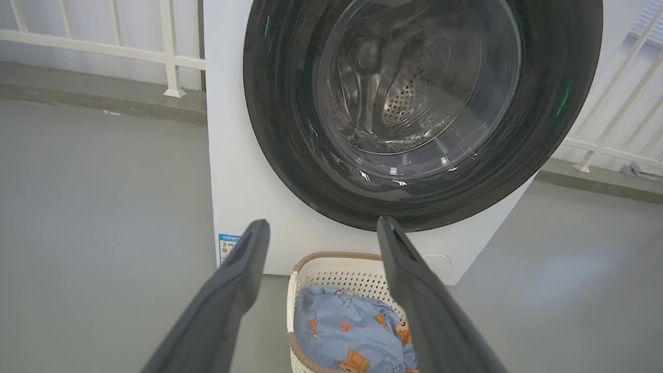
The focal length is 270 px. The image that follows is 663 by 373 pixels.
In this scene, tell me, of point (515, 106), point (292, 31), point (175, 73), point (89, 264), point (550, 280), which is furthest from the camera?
point (175, 73)

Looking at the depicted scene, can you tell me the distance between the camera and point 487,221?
22.23 inches

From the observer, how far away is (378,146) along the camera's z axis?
1.578 feet

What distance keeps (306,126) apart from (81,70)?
4.385ft

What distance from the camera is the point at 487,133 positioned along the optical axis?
0.43 meters

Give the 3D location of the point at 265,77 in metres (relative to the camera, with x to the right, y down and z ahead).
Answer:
(-0.083, -0.136, 0.338)

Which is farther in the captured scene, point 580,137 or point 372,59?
point 580,137

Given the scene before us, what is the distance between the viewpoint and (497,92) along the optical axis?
1.356 feet

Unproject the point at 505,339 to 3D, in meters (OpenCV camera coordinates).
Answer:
(0.394, 0.348, 0.616)

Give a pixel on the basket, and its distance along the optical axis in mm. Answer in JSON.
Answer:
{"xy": [332, 263], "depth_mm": 560}

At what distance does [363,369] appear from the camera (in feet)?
1.43

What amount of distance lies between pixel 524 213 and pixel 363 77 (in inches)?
41.88

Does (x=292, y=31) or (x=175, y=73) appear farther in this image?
(x=175, y=73)

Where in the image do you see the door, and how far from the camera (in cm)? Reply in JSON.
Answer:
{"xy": [277, 107], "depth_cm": 36.2}

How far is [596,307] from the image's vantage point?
2.500ft

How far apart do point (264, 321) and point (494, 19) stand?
62.3cm

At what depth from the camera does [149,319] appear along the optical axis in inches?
19.53

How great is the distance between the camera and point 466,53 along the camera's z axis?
39.6cm

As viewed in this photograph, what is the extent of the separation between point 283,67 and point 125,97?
41.07 inches
